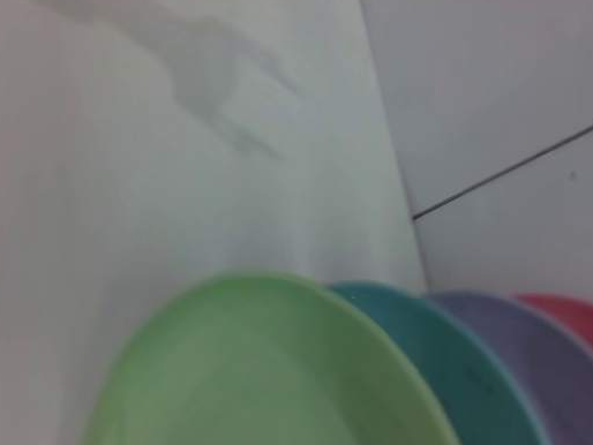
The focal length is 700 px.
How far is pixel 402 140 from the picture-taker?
1.955ft

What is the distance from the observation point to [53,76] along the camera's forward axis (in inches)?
15.88

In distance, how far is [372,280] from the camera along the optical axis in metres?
0.52

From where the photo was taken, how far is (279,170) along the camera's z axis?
0.50 meters

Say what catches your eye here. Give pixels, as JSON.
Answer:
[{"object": "green plate", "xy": [247, 392]}]

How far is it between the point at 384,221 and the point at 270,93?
136mm

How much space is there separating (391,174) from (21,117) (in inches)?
12.03

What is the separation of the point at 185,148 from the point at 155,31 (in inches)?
3.36

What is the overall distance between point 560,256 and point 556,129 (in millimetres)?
89

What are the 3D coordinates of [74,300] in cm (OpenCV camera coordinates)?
(-11.2, 3.9, 36.1)

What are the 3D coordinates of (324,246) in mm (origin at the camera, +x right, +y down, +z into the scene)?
(20, 17, 500)

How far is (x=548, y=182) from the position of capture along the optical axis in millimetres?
481

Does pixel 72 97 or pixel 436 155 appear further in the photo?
pixel 436 155

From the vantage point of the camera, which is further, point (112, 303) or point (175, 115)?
point (175, 115)

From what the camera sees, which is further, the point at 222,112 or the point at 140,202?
the point at 222,112

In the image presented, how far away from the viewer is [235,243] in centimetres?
44.5

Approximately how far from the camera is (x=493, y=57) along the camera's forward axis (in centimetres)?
53.0

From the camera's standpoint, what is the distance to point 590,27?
0.47 m
